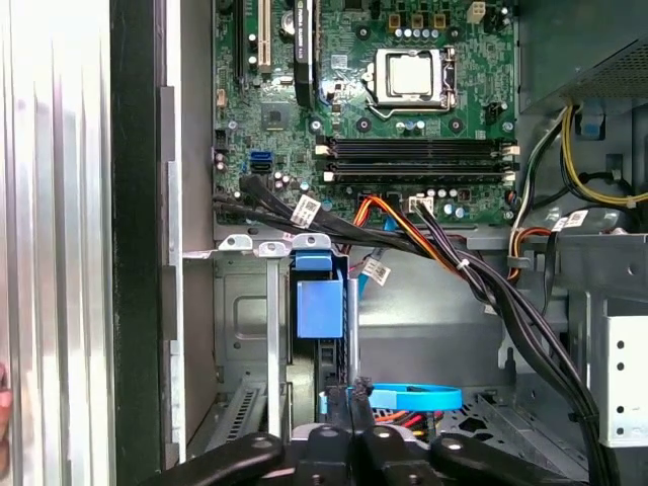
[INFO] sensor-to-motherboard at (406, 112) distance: 32.4cm
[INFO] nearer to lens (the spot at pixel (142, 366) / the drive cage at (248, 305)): the spot at pixel (142, 366)
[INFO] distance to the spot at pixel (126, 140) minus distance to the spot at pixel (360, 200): -15.4cm
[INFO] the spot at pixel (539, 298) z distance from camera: 27.9cm
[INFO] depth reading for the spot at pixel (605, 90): 28.7cm
